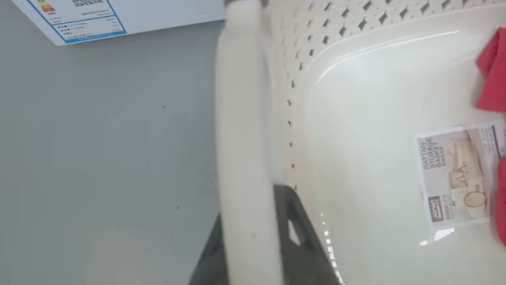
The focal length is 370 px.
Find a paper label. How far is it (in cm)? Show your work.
Pixel: (462, 150)
Edges: (468, 125), (487, 221)
Apparent size = √((487 - 468)² + (221 - 125)²) = 98 px
Physical size ≈ 6.4 cm
Depth = focal length × physical size / apparent size = 370 × 6.4 / 98 = 24.2 cm
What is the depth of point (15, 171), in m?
0.354
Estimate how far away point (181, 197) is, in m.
0.356
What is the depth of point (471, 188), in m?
0.243
